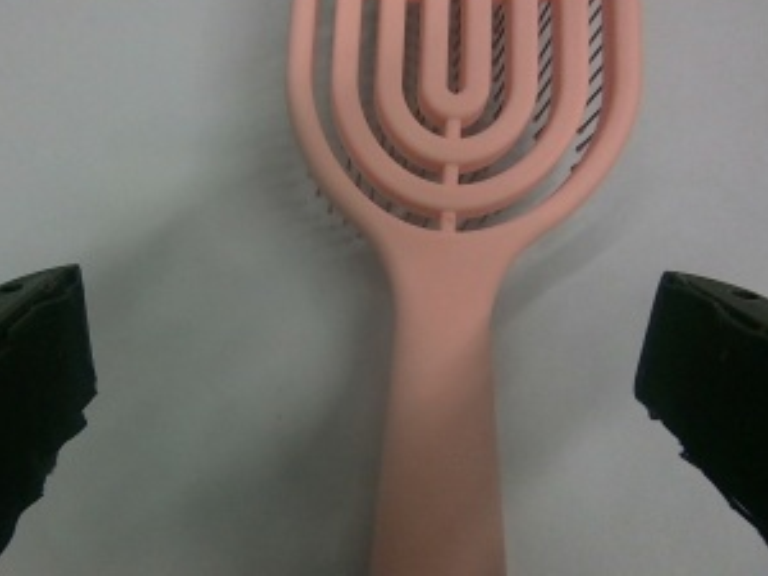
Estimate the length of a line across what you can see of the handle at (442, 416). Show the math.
Real size ≈ 2.1 cm
Edges: (387, 416), (492, 416)
Size in the image = 492 - 387 = 105 px
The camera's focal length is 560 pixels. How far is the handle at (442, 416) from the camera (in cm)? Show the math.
Depth = focal length * real size / size in the image = 560 * 2.1 / 105 = 11.2 cm
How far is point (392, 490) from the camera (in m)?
0.107
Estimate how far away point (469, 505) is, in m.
0.104
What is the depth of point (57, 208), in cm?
15.3
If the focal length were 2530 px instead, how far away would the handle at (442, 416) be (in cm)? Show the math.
Depth = focal length * real size / size in the image = 2530 * 2.1 / 105 = 50.6 cm
